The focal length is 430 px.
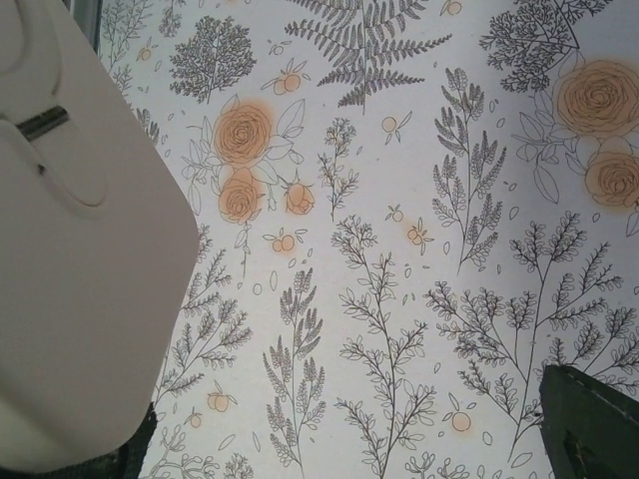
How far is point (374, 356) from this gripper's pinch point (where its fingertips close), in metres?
0.133

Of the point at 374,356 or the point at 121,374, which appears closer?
the point at 121,374

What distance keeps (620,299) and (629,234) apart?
31 mm

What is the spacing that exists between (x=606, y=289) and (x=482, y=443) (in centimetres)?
9.3

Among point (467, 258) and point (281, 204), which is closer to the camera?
point (467, 258)

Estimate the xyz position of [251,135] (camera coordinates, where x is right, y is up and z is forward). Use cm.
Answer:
(-4.1, 6.3, 26.4)

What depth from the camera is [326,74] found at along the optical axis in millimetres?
252

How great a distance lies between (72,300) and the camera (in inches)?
2.47

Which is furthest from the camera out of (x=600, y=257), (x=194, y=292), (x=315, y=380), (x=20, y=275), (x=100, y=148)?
(x=194, y=292)

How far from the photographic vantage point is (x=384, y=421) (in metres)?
0.217

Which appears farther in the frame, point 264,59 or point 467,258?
point 264,59

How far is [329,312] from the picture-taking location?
0.767 ft

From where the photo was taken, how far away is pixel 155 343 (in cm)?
7.6

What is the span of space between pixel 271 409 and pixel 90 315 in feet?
0.632

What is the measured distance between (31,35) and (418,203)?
0.597ft

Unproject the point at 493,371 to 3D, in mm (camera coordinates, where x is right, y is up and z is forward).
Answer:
(85, -64, 203)

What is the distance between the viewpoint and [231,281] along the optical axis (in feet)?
0.841

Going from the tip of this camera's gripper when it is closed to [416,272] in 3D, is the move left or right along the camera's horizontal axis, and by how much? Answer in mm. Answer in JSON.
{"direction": "right", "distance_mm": 44}

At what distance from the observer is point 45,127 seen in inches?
2.76

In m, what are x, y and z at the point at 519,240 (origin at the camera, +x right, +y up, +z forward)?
(0.099, -0.001, 0.206)

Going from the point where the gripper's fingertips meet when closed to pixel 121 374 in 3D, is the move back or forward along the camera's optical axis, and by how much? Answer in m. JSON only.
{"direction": "back", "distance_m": 0.028}

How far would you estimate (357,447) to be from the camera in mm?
220

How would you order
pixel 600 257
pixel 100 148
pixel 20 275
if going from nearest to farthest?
pixel 20 275 → pixel 100 148 → pixel 600 257

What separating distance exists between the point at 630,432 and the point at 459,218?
0.160 meters

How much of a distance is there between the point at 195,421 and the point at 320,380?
83mm

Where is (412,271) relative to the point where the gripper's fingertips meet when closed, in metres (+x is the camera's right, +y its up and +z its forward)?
(0.042, 0.018, 0.127)

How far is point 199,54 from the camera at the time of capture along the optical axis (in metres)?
0.285
